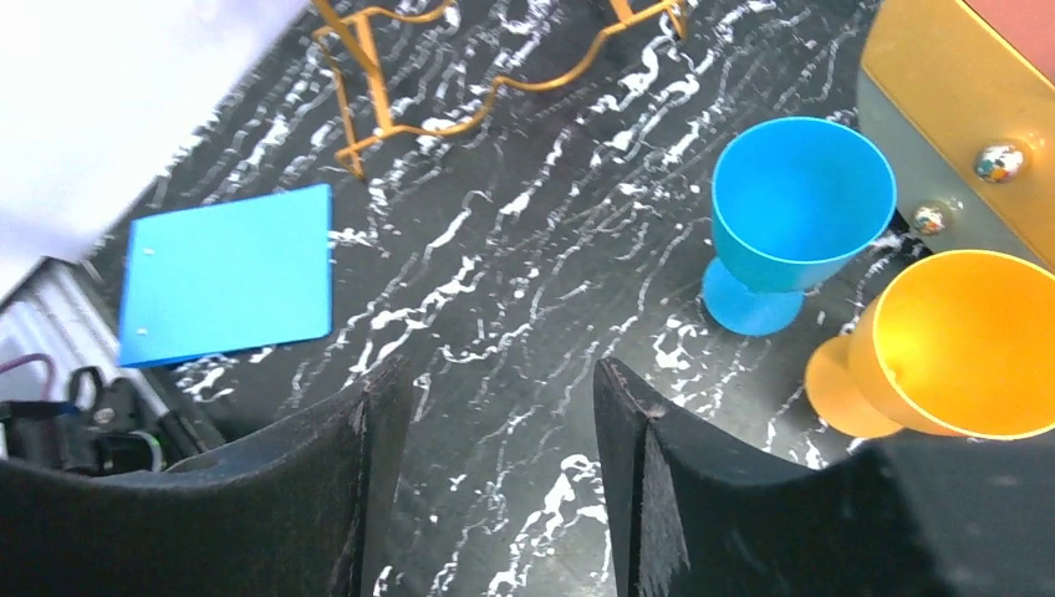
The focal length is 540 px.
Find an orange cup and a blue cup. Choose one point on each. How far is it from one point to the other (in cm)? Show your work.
Orange cup: at (939, 370), depth ≈ 29.1 cm
Blue cup: at (804, 189), depth ≈ 31.3 cm
Difference across the image ≈ 12.1 cm
Depth difference = 31.3 - 29.1 = 2.2 cm
Distance = √(difference across the image² + depth difference²) = √(12.1² + 2.2²) = 12.3 cm
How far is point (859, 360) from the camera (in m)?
0.28
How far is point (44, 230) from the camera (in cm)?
59.6
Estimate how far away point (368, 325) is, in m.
0.50
